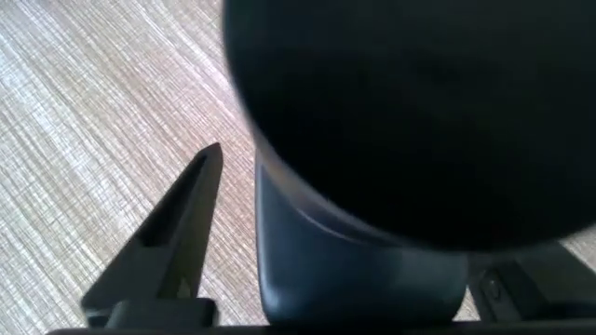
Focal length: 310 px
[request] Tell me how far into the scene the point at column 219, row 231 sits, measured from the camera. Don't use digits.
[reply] One hundred fifty-two millimetres
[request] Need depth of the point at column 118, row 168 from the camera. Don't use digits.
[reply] One hundred fifty-five millimetres
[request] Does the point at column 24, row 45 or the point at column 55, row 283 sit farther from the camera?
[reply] The point at column 24, row 45
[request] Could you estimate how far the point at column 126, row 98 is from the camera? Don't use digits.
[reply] One hundred sixty-two millimetres
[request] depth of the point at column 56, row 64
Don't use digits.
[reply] One hundred sixty-five millimetres
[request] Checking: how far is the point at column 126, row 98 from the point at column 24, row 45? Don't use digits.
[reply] Sixty-seven millimetres
